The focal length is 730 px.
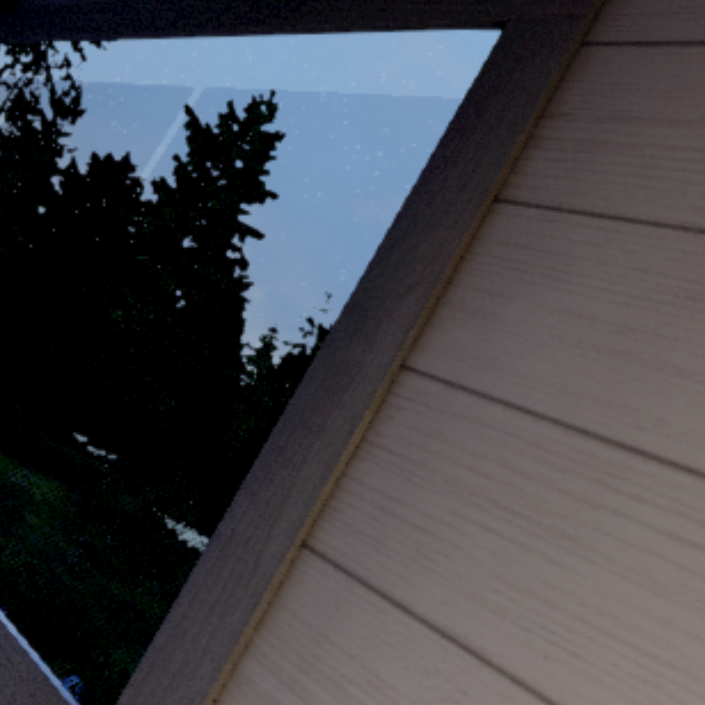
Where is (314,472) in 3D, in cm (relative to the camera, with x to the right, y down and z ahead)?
(-5, 13, 79)

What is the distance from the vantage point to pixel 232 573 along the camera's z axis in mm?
774

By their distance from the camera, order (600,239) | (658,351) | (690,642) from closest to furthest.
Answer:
(690,642), (658,351), (600,239)

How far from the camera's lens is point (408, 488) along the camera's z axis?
757 millimetres

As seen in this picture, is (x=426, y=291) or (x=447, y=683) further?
(x=426, y=291)

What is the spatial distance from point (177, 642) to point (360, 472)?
0.88ft

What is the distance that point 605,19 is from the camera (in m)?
0.92

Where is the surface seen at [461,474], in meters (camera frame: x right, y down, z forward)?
(0.10, 0.12, 0.74)

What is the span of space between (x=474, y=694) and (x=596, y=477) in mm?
214

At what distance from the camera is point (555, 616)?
652 millimetres

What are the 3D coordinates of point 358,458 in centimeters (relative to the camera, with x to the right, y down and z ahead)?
(0, 11, 80)

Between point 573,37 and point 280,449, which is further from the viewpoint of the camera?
point 573,37

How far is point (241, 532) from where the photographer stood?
79 centimetres

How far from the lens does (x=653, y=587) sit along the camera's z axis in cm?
64

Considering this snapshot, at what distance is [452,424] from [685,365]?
0.68ft

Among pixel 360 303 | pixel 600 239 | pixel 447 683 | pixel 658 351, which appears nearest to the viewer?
pixel 447 683

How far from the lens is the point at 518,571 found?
681 millimetres

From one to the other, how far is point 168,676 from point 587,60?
0.83 meters

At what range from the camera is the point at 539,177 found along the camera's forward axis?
2.83 ft

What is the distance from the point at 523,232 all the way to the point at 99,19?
118cm

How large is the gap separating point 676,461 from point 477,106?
0.48 metres

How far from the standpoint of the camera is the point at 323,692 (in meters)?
0.70

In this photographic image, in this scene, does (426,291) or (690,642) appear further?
(426,291)
